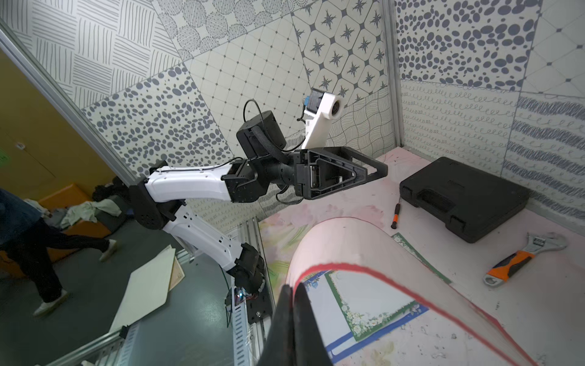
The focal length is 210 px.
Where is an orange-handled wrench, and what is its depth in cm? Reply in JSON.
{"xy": [525, 254], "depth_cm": 44.5}
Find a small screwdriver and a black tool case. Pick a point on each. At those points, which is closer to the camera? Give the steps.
Small screwdriver: pixel (397, 210), depth ≈ 65.2 cm
Black tool case: pixel (468, 197), depth ≈ 53.9 cm
Comparison: 53.9 < 65.2
Closer to the camera: black tool case
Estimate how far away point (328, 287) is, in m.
0.56
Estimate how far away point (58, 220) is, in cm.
299.0
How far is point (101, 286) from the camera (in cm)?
215.6
